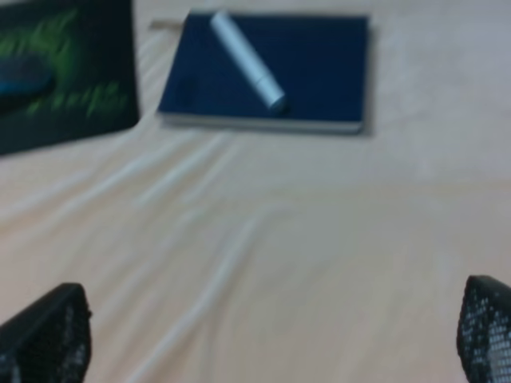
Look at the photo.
Ignoring sideways offset, the notebook at (314, 55) is ahead of the fingertips along the approach axis by 440mm.
Aligning the claw with the notebook at (314, 55) in the gripper's frame takes 73mm right and 7mm up.
